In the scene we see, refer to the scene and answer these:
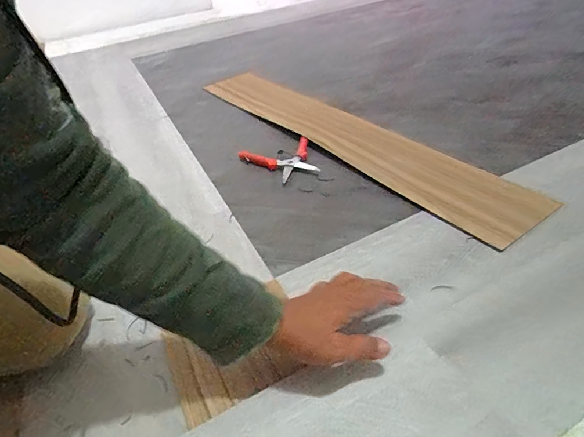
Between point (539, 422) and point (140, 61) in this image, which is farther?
point (140, 61)

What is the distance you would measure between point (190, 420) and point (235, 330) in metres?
0.113

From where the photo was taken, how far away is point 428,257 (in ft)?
1.700

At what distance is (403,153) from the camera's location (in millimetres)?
709

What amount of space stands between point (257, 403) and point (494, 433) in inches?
8.44

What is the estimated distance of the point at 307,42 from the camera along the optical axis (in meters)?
1.407

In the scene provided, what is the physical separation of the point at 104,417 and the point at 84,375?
0.173ft

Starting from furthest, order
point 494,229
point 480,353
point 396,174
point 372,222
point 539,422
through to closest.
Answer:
point 396,174 → point 372,222 → point 494,229 → point 480,353 → point 539,422

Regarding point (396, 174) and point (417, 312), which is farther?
point (396, 174)

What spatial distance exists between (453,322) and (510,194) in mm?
248

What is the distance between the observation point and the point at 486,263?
1.638 ft

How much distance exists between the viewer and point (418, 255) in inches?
20.64

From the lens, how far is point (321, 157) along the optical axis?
722 millimetres

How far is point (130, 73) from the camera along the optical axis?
1.191 meters

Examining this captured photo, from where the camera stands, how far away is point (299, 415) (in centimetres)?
37.0

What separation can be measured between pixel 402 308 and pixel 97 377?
13.45 inches

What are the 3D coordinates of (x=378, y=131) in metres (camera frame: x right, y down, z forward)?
(0.169, -0.171, 0.769)

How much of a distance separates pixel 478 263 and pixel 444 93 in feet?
1.592

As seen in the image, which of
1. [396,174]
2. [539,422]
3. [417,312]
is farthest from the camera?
[396,174]

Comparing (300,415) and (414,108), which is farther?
(414,108)

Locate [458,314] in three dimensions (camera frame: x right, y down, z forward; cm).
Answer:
(18.7, 10.8, 44.3)

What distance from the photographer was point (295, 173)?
697 mm

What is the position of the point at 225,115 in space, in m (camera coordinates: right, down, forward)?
(-0.160, -0.249, 0.947)
